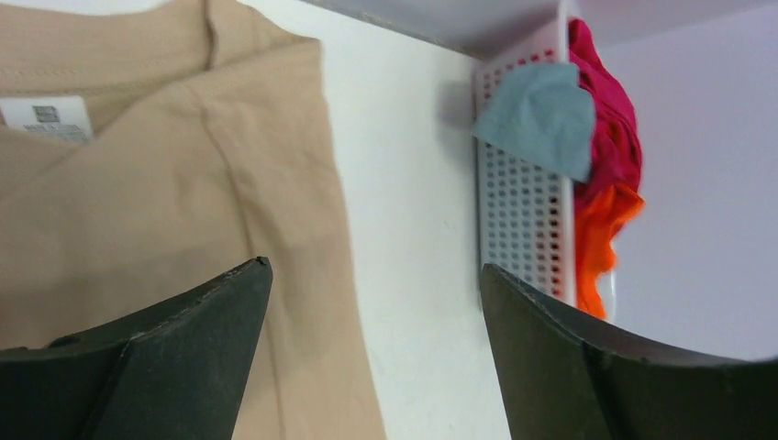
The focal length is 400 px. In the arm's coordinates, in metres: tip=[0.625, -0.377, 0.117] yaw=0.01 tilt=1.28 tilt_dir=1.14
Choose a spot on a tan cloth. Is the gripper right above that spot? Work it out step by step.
Tan cloth: at (198, 188)
Spot straight below the gripper: (243, 273)
Offset right in the picture ≈ -0.027 m
Offset up in the picture ≈ 0.038 m
Picture right, in the arm's axes = (cos(yaw), sin(yaw)) = (cos(0.01), sin(0.01)) = (1.000, 0.010)
Picture up, in the arm's axes = (-sin(yaw), cos(yaw)) = (-0.010, 1.000)
Move = offset right × picture right + offset up × picture up = -0.027 × (1.000, 0.010) + 0.038 × (-0.010, 1.000) = (-0.027, 0.038) m
Goal = tip + move = (0.625, -0.377) + (-0.027, 0.038) = (0.598, -0.339) m
Length of the move = √((-0.027)² + 0.038²) = 0.047 m
Lined up (within 0.02 m)? 0.047 ≥ 0.02, so no
